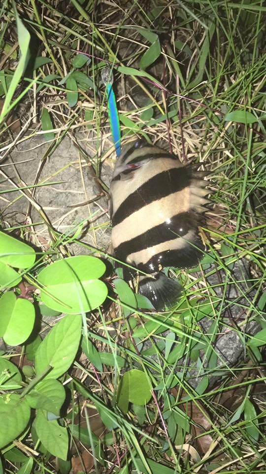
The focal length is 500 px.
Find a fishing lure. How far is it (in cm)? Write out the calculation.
Location: (112, 109)
Edges: (106, 68), (118, 156)
Size in pixels = √((118 − 106)² + (156 − 68)²) = 89 px
Actual size ≈ 7.7 cm
Distance = focal length × actual size / size in pixels = 500 × 7.7 / 89 = 43.3 cm
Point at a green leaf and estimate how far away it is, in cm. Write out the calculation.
Location: (74, 284)
Edges: (41, 291), (102, 281)
Size in pixels = √((102 − 41)² + (291 − 281)²) = 62 px
Actual size ≈ 4.8 cm
Distance = focal length × actual size / size in pixels = 500 × 4.8 / 62 = 38.7 cm
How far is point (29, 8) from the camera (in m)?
0.435
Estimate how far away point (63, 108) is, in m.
0.451
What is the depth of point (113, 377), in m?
0.438
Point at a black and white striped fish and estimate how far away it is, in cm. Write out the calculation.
Location: (157, 217)
Edges: (145, 141), (164, 307)
Size in pixels = √((164 − 145)² + (307 − 141)²) = 167 px
Actual size ≈ 13.9 cm
Distance = focal length × actual size / size in pixels = 500 × 13.9 / 167 = 41.6 cm
